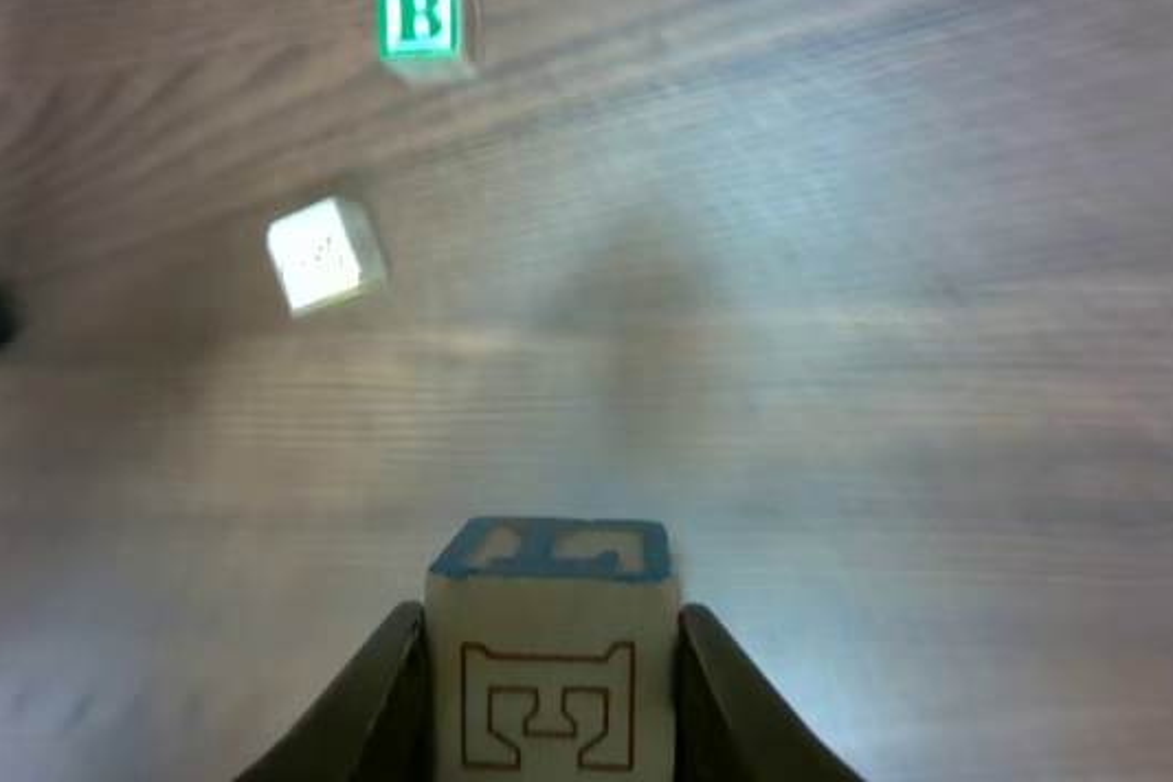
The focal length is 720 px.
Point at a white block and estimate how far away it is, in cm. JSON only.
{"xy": [548, 587], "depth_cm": 8.3}
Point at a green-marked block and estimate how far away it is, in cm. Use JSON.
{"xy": [427, 31], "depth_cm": 24.5}
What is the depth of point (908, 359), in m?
0.260
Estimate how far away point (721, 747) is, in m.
0.067
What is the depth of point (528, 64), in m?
0.270
